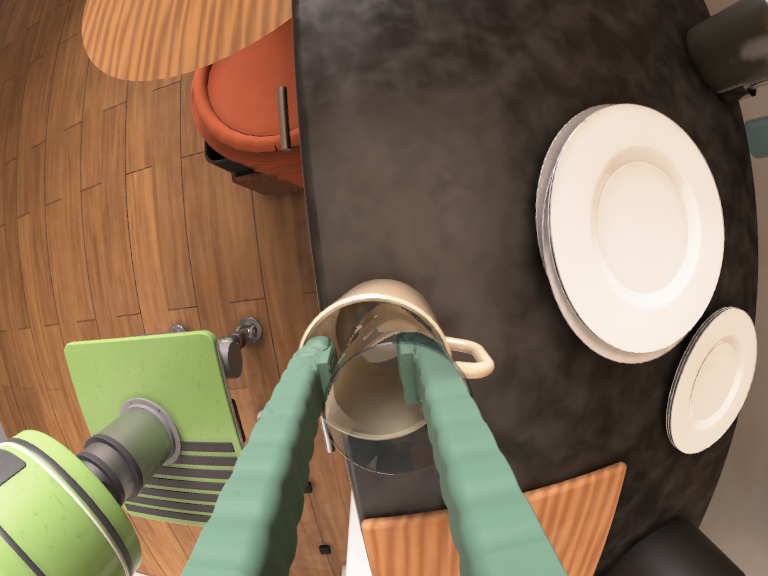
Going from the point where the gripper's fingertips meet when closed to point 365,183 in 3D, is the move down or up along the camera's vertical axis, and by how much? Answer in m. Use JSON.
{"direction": "up", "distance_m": 0.144}

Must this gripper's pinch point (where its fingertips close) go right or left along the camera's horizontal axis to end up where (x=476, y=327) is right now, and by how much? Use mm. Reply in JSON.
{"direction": "right", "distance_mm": 99}

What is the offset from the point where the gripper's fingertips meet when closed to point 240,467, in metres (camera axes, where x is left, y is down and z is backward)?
(0.036, 0.008, 0.130)

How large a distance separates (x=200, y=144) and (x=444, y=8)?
1151 millimetres

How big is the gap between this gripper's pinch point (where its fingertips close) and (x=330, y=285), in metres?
0.119

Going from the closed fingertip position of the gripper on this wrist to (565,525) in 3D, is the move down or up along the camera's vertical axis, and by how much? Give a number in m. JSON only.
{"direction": "down", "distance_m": 0.264}

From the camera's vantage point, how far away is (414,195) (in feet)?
1.050

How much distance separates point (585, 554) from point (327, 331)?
1.667 ft

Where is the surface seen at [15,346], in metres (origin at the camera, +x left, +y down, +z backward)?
(2.014, 0.320, -1.210)

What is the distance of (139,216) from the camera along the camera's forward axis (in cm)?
116.5

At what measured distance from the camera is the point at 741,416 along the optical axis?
1.007 m

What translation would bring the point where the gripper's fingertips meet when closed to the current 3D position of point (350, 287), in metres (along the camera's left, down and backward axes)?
(0.021, -0.049, -0.101)

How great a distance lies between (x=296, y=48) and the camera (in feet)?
0.979

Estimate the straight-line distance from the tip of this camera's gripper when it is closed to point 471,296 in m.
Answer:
0.146

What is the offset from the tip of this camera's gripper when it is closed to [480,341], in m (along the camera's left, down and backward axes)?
(-0.104, 0.003, -0.112)

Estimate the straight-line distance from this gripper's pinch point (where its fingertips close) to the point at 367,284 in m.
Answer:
0.076

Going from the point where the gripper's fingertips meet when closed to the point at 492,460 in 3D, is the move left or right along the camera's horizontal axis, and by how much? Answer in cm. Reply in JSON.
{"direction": "right", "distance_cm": 4.1}

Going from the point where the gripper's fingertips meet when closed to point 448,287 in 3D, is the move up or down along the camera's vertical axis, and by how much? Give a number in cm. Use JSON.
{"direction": "up", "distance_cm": 4.9}

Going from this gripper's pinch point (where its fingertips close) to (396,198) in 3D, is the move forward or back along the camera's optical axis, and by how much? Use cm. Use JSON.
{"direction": "forward", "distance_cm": 9.1}

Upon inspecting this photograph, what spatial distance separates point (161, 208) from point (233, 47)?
110.2 cm
